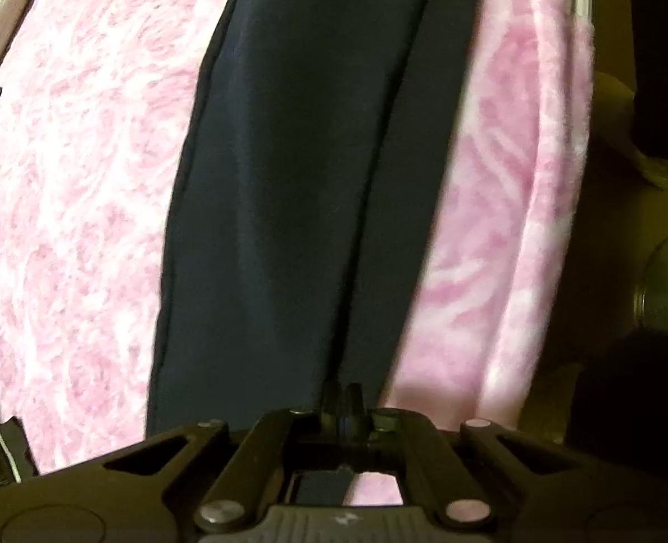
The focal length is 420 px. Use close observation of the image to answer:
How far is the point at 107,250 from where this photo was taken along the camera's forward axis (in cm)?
29.7

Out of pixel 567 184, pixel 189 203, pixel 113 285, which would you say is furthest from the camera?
pixel 113 285

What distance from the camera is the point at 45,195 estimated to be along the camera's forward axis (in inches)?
14.18

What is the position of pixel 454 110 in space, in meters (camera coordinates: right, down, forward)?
(0.055, -0.075, 0.179)

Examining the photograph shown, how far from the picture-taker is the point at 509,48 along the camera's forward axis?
173 millimetres

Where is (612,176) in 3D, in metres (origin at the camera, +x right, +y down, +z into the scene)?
(0.491, -0.175, 0.611)

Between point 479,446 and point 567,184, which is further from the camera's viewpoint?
point 567,184

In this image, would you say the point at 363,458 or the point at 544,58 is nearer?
the point at 363,458

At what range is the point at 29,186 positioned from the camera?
38.4cm

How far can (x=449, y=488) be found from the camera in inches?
2.42

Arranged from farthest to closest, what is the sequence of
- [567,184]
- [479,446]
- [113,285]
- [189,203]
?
[113,285] > [189,203] > [567,184] > [479,446]

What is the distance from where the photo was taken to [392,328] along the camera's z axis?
18.3 centimetres

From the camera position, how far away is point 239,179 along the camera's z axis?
0.219 meters

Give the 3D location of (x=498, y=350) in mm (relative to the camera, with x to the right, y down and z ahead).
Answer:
(71, 34, 170)

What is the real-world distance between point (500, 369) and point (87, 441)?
0.328 meters

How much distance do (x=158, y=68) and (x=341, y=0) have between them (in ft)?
0.601

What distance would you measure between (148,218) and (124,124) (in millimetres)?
105

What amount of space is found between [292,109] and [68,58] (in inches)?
15.92

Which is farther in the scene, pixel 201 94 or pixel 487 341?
pixel 201 94

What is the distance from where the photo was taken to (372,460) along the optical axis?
3.77 inches

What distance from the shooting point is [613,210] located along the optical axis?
611 millimetres

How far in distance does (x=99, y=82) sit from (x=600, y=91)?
2.148 ft

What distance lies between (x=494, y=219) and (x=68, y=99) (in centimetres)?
45.0
